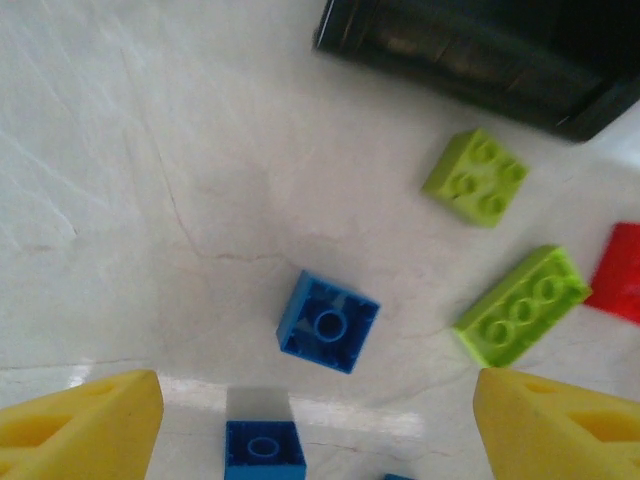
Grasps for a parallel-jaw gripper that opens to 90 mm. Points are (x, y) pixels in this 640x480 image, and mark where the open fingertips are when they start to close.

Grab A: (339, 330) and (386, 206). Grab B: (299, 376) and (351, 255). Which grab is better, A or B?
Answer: B

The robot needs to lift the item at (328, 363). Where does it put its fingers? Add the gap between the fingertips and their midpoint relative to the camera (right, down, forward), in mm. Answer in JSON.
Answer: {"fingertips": [[263, 292], [376, 336]], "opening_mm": 56, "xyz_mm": [3, 33, 173]}

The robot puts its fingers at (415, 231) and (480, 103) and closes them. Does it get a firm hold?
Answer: No

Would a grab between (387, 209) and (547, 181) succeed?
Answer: No

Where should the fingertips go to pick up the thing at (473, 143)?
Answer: [[419, 161], [515, 200]]

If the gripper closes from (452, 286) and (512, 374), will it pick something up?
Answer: Yes

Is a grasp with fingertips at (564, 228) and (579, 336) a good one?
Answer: No

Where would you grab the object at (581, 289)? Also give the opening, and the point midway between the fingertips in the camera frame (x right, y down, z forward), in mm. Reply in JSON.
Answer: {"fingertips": [[484, 266], [538, 344]], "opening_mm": 54, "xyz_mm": [99, 33, 195]}

